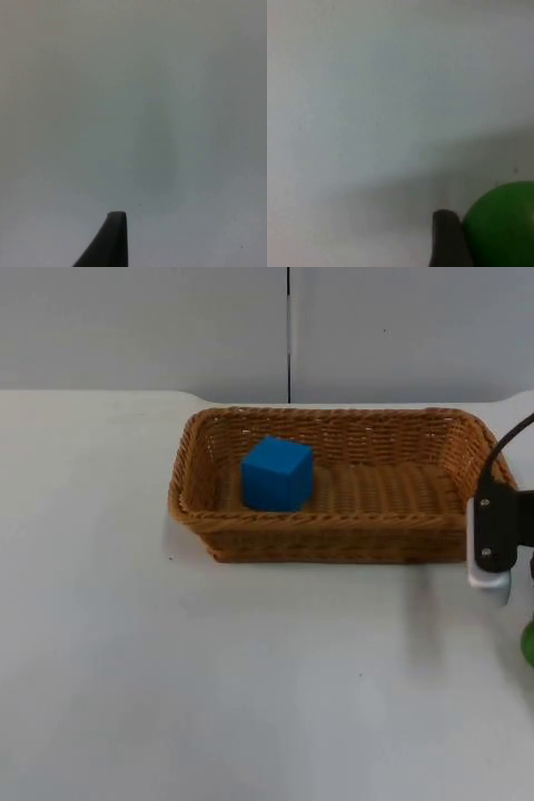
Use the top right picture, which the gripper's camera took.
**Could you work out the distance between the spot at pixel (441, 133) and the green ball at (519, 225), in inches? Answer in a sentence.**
The 3D distance between the spot at pixel (441, 133) and the green ball at (519, 225) comes to 1.7 inches.

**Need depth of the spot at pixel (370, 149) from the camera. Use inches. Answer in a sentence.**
The spot at pixel (370, 149) is at a depth of 4.9 inches.

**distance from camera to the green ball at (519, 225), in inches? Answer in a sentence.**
The green ball at (519, 225) lies at roughly 3.8 inches from the camera.

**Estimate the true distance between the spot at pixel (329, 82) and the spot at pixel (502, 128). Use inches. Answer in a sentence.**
The distance from the spot at pixel (329, 82) to the spot at pixel (502, 128) is 2.6 inches.

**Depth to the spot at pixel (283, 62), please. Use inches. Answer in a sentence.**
The estimated depth of the spot at pixel (283, 62) from the camera is 4.5 inches.

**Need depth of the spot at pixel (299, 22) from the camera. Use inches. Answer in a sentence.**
The spot at pixel (299, 22) lies at roughly 4.4 inches from the camera.

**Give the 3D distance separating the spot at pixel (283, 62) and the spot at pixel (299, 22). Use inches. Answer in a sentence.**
The straight-line distance between the spot at pixel (283, 62) and the spot at pixel (299, 22) is 0.5 inches.

